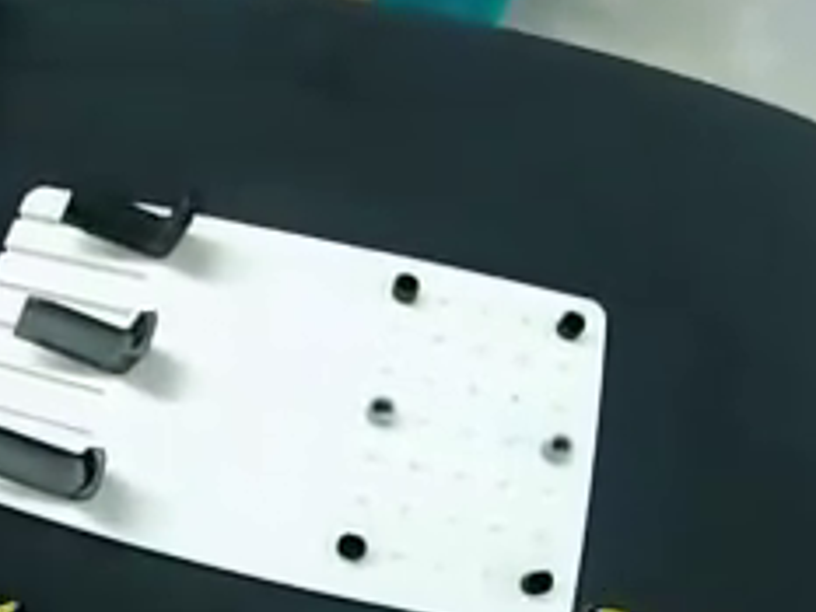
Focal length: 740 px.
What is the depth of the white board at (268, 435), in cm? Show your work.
Real span ≈ 15.7 cm
Edges: (239, 572), (311, 240)
Span in pixels = sqrt((311 - 239)^2 + (572 - 240)^2) = 340 px
Distance from the camera = focal length * real span / span in pixels = 740 * 15.7 / 340 = 34.2 cm
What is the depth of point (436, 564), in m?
0.296
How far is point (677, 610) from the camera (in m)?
0.293
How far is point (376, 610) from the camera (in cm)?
29.5
